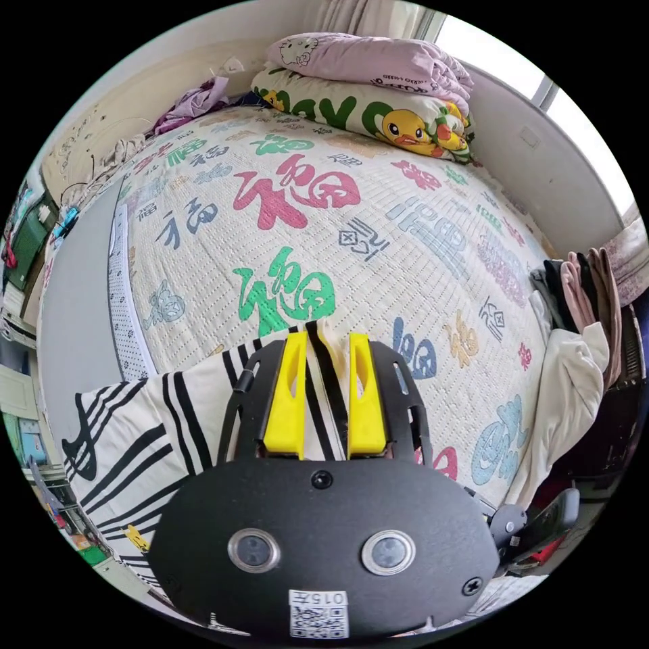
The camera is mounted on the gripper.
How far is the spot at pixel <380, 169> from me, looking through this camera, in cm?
30.3 cm
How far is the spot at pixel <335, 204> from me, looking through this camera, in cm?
24.6 cm
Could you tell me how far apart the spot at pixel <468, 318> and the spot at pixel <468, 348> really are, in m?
0.044 m
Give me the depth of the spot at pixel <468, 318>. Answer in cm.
21.7 cm
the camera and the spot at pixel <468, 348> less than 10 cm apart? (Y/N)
N
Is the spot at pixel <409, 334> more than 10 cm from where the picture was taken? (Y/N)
Y
